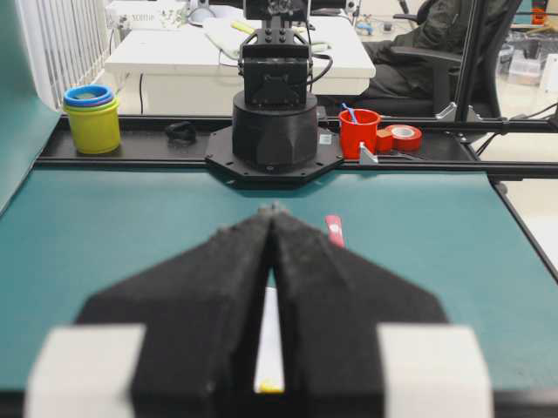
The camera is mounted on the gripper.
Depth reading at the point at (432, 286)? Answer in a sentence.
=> The camera is 56.7 centimeters from the point at (432, 286).
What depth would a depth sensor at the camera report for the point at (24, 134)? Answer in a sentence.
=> I'd estimate 74.6 centimeters.
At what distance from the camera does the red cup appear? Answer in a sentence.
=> Its depth is about 79.6 centimeters.
